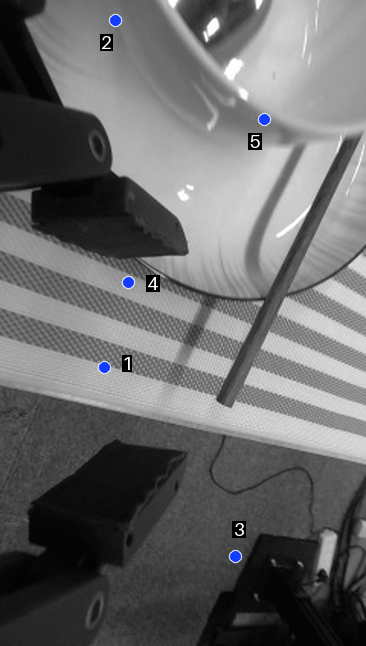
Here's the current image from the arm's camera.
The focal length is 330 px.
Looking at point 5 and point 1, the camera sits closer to point 5.
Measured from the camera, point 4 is 158 millimeters away.
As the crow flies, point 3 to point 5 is 1354 millimeters.
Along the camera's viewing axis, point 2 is 128 millimeters out.
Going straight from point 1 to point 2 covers 144 millimeters.
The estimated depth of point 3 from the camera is 1125 millimeters.
